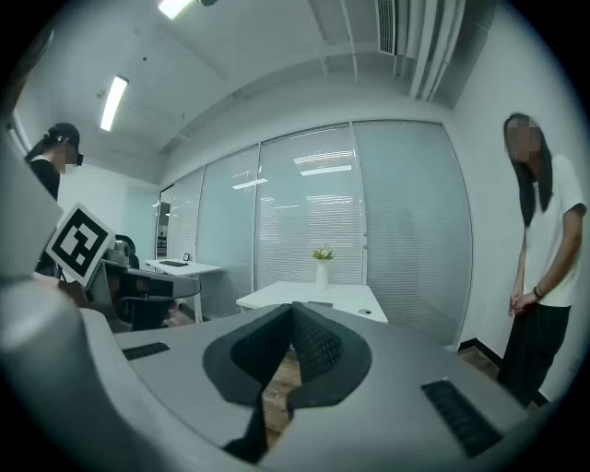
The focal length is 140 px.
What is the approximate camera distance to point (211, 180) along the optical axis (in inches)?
71.12

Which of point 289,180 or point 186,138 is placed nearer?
point 289,180

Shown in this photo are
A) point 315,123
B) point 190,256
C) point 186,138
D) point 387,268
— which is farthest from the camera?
point 186,138

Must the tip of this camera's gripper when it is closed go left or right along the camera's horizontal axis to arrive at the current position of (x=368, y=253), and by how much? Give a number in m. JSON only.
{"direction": "right", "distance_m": 0.598}

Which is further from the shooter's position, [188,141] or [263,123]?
[188,141]

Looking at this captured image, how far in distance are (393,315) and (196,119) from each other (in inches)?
183.93

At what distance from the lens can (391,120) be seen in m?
1.02

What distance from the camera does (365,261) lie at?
103.8 cm

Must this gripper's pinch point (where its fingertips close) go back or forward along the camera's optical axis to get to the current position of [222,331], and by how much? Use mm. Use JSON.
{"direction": "back", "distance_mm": 45}

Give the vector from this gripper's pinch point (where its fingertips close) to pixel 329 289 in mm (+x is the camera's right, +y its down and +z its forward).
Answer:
(262, 359, 878)

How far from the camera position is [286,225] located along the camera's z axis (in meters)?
1.32

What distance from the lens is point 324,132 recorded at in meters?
1.26

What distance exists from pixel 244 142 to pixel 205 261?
171.5 cm

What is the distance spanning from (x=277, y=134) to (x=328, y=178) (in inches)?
35.39

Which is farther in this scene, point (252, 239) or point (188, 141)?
point (188, 141)

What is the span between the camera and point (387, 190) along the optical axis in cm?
102.8

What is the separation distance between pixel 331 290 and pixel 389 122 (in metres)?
1.71

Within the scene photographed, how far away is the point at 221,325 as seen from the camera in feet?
0.22

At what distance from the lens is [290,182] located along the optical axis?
133.9 centimetres

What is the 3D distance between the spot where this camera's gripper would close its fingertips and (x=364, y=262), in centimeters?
110.4

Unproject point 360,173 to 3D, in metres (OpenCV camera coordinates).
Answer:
(0.579, -0.533, 1.112)

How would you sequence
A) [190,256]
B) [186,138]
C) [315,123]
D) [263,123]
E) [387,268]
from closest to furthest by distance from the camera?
1. [387,268]
2. [315,123]
3. [263,123]
4. [190,256]
5. [186,138]

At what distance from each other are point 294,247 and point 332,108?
5.365 ft

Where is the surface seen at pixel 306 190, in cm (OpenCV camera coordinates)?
(10.5, -41.0, 127.5)

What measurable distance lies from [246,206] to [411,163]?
171.3cm

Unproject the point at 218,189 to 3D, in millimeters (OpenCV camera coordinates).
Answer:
(-1061, -611, 1722)

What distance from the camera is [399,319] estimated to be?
0.89 metres
